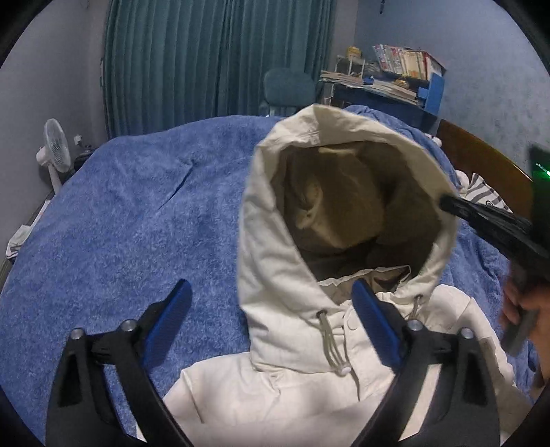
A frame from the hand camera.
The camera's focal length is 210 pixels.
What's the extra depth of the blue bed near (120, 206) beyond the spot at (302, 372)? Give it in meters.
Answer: 0.205 m farther.
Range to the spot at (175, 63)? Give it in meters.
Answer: Roughly 1.370 m from the viewpoint.
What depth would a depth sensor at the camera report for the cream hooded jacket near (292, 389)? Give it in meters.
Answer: It's about 0.164 m away.
